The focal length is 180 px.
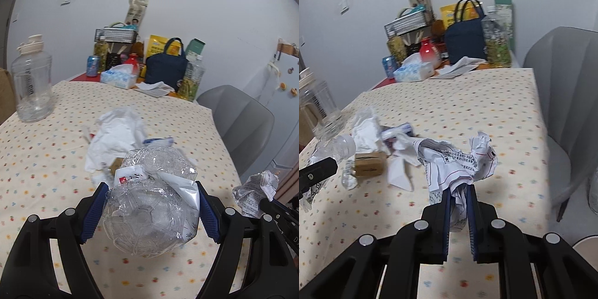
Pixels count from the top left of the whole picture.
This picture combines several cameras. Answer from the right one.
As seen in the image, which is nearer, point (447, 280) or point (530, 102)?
point (447, 280)

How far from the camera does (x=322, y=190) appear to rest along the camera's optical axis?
0.29 m

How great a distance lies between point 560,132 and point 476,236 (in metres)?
0.71

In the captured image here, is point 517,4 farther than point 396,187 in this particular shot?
Yes

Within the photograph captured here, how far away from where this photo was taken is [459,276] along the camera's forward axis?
0.490ft

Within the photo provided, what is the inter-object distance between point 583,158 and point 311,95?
2.722ft

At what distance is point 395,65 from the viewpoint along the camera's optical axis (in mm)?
757

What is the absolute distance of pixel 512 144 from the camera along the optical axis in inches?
10.82

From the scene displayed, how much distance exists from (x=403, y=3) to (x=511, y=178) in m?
1.13

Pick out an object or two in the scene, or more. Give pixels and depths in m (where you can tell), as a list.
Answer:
- crumpled printed paper [457, 165]
- grey chair [582, 95]: 0.463 m

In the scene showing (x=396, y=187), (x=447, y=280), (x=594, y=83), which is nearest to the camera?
(x=447, y=280)

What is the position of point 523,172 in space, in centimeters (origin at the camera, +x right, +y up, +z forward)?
(10.1, -3.2, 22.8)

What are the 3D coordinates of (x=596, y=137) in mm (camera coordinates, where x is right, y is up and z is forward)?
(405, 28, 368)

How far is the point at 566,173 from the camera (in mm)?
523

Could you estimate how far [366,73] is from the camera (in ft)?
3.91

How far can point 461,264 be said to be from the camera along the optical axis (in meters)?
0.16

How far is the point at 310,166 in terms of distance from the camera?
0.13 meters

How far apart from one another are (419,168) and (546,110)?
2.019 feet
